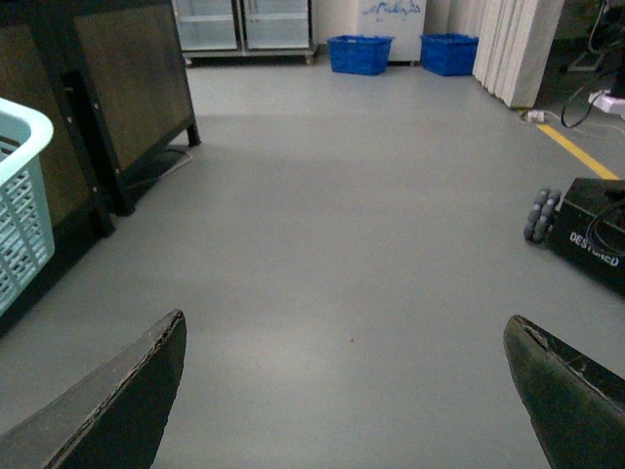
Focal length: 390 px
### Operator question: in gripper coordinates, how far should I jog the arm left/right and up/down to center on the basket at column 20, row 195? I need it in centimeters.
30.6 cm to the left, 8.8 cm down.

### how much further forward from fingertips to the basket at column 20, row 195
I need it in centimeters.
28.3 cm.

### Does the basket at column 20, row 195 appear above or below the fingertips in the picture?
Above.

